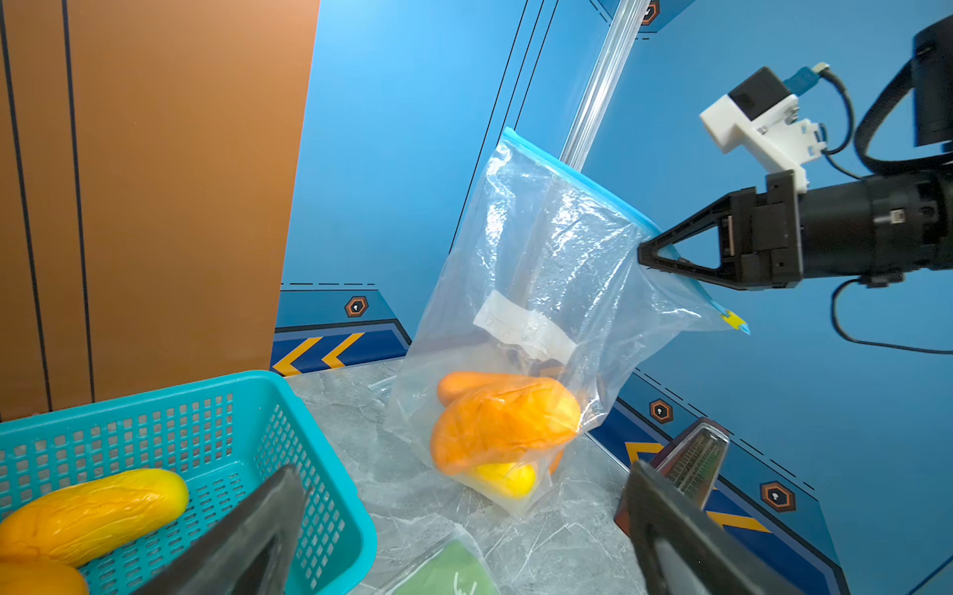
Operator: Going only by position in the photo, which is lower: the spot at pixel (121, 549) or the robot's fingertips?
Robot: the spot at pixel (121, 549)
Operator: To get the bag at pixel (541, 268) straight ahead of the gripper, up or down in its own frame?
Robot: down
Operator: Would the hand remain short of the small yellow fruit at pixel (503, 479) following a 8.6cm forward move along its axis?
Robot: yes
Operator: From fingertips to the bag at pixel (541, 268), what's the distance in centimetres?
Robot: 25.1
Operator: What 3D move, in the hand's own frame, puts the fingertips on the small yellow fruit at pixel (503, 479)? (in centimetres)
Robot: right by 4.2; down by 26.2; forward by 18.6
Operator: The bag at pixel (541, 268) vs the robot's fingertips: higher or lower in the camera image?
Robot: higher
